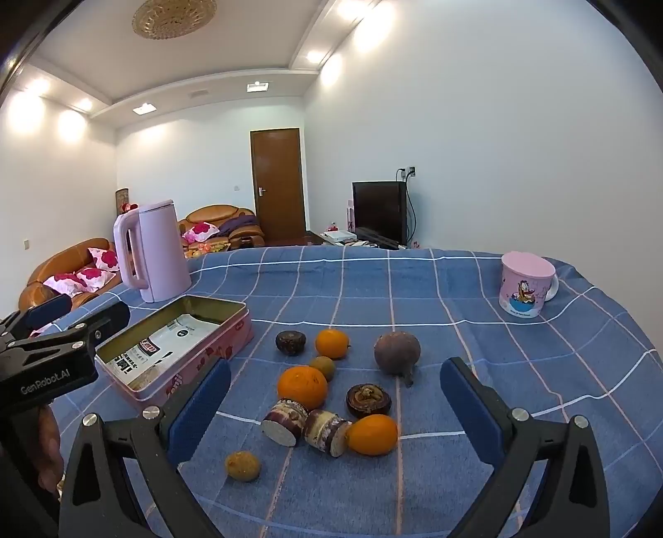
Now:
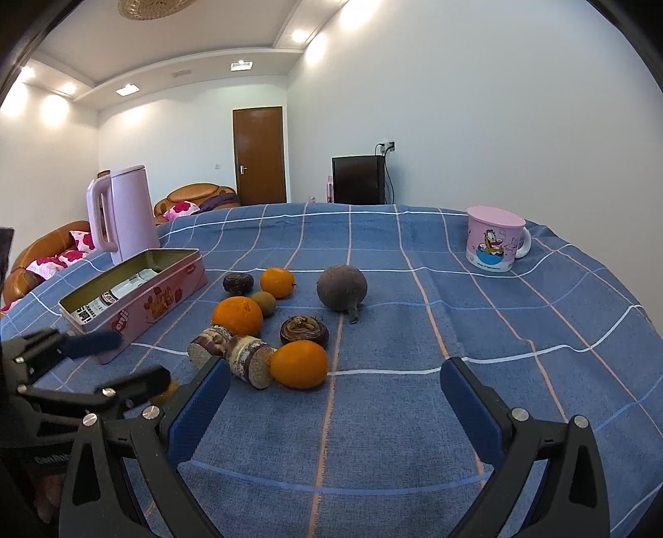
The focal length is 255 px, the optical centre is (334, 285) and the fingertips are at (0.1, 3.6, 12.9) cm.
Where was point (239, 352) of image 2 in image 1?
[319, 430]
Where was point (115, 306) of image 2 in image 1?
[169, 370]
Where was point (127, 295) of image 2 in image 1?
[181, 358]
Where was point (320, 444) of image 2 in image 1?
[397, 502]
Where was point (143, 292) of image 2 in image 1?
[195, 354]
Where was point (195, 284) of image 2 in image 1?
[244, 340]
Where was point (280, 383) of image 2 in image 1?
[356, 451]
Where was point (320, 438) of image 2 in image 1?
[396, 497]
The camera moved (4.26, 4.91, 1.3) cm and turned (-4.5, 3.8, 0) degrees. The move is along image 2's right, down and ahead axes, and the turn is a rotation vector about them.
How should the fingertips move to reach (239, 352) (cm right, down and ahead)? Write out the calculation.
Same point in image 1: (319, 430)
Lens distortion: too large to triangulate
Depth by eye: about 16.2 cm
Right of the camera: about -6.5 cm
Down from the camera: about 4.6 cm
From the fingertips = (right, down, depth) - fingertips = (-6.5, 4.6, 16.2) - (0.1, 3.6, 12.9) = (-6.6, 1.0, 3.3) cm
Between the fingers? no
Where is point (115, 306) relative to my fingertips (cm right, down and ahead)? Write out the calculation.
Same point in image 1: (169, 370)
Lens distortion: too large to triangulate
Depth by eye: about 18.5 cm
Right of the camera: about -22.0 cm
Down from the camera: about 2.2 cm
From the fingertips = (right, down, depth) - fingertips = (-22.0, 2.2, 18.5) - (0.1, 3.6, 12.9) = (-22.1, -1.4, 5.6) cm
Between the fingers? no
